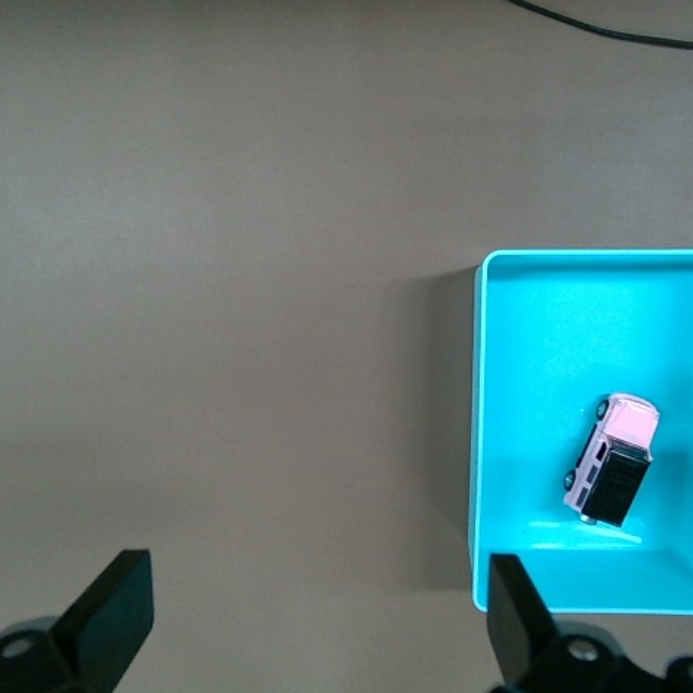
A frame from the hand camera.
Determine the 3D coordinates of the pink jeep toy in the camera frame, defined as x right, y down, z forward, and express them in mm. 223, 122, 534
